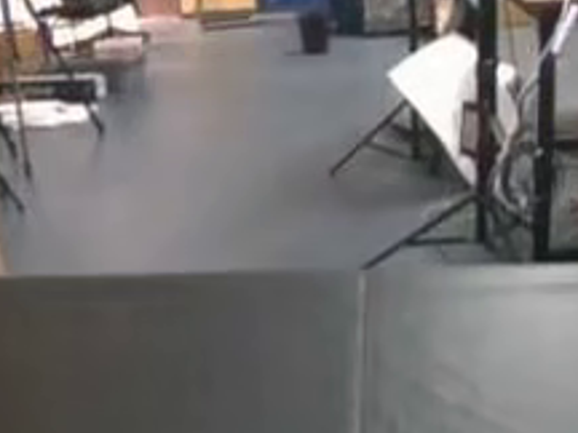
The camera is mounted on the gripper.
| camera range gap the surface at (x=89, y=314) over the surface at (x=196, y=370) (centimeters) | 8.5 |
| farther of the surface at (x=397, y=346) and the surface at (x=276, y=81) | surface at (x=276, y=81) |
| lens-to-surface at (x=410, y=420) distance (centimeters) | 45.0 |
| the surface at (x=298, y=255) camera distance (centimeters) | 276.1 |
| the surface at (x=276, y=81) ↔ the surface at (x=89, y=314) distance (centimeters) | 455.9 |
